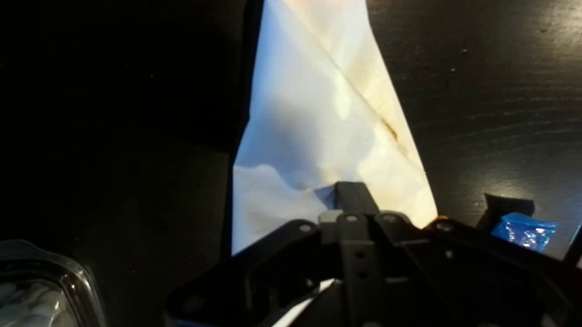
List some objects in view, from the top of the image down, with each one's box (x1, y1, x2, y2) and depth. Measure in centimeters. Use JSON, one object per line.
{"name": "blue candy wrapper", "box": [492, 213, 558, 252], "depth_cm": 22.9}
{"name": "clear plastic container", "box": [0, 240, 106, 327], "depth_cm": 15.9}

